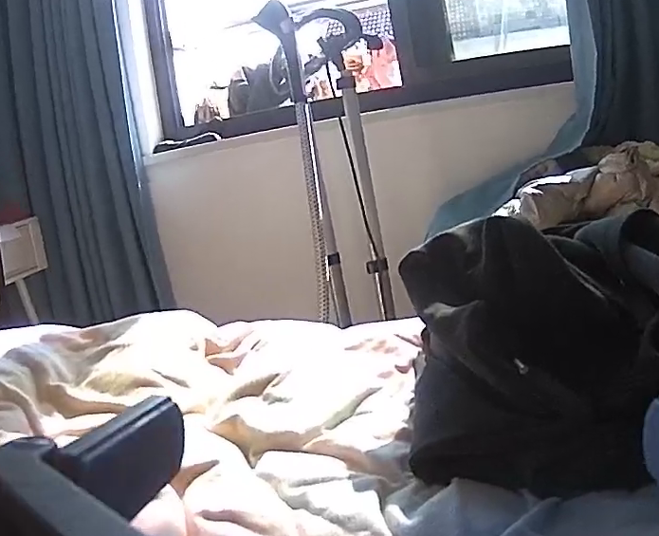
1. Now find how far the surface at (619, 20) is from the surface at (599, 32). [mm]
Approximately 76 mm
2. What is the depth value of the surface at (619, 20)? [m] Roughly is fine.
Approximately 1.51 m
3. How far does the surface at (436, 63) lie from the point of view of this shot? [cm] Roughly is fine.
Approximately 185 cm
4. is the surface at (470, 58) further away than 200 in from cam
Nope
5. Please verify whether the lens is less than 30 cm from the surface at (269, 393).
Nope
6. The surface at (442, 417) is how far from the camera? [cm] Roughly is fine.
Approximately 45 cm
